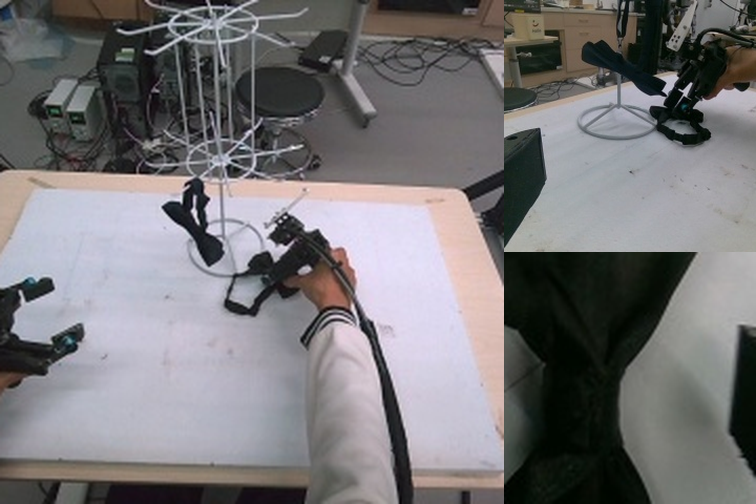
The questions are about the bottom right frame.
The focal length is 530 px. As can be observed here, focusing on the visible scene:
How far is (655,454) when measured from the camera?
113mm

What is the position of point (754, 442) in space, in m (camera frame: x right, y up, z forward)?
(0.020, -0.010, 0.090)

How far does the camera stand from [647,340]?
0.115 metres

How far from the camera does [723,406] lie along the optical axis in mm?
116

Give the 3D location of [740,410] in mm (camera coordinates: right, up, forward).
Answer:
(19, -6, 96)

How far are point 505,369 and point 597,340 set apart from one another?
24 millimetres

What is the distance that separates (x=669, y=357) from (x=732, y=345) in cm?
1.4

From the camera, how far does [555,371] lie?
99mm

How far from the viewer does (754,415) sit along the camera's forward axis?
90 millimetres

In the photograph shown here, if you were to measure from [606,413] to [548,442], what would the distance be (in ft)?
0.039

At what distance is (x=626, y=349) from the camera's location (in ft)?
0.329

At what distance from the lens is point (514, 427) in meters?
0.110

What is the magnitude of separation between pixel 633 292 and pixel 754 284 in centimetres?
3.2

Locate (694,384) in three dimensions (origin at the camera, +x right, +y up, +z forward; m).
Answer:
(0.013, -0.001, 0.115)

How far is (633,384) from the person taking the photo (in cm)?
11.4

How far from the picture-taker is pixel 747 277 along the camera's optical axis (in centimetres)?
11.9
